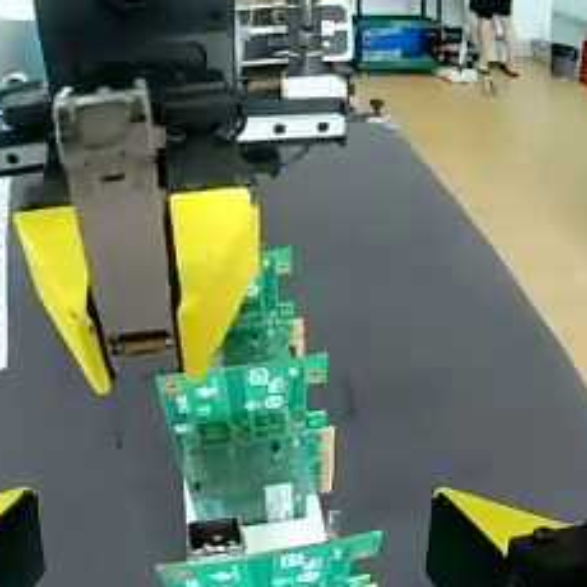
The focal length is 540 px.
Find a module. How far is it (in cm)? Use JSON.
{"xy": [116, 174], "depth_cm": 8.0}
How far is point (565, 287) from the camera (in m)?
1.57
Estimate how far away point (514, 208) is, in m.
1.97
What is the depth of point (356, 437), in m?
0.34
